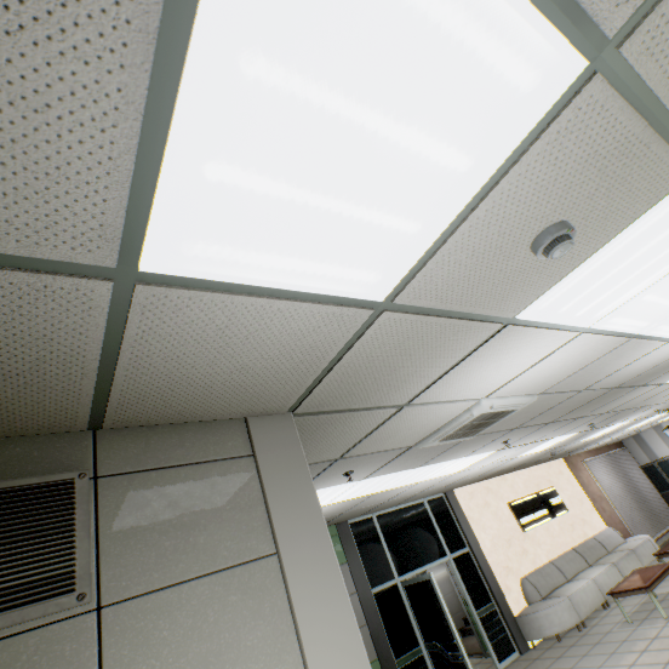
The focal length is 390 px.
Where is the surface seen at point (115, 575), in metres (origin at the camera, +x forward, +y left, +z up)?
(1.44, 0.84, -0.93)

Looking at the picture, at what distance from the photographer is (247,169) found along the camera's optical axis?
3.16 feet

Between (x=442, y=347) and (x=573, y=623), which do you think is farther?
(x=573, y=623)

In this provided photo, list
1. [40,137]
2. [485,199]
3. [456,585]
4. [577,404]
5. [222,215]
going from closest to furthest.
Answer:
[40,137] < [222,215] < [485,199] < [577,404] < [456,585]

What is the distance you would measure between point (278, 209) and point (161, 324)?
1.87 ft

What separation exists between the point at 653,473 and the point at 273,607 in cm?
1838

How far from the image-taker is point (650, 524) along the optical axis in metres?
13.0

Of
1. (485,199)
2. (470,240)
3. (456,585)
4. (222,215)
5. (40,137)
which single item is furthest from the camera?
(456,585)

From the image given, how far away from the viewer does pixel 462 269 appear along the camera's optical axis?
166cm

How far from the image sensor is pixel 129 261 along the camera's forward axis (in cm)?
107

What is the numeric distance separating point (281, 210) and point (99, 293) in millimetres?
579

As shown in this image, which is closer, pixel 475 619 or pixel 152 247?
pixel 152 247

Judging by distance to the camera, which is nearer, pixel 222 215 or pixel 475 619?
pixel 222 215

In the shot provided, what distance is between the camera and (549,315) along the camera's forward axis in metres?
2.41

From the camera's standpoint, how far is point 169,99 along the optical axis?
31.4 inches

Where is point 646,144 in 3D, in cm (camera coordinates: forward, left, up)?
(142, -109, 66)

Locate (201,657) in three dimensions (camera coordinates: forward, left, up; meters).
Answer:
(1.42, 0.50, -1.23)

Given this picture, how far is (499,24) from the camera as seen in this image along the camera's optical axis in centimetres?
90

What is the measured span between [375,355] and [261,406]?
0.67 m

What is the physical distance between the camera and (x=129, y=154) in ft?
2.75

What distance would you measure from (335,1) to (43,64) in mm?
540

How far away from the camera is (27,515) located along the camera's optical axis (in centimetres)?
140

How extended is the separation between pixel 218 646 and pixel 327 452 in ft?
6.01
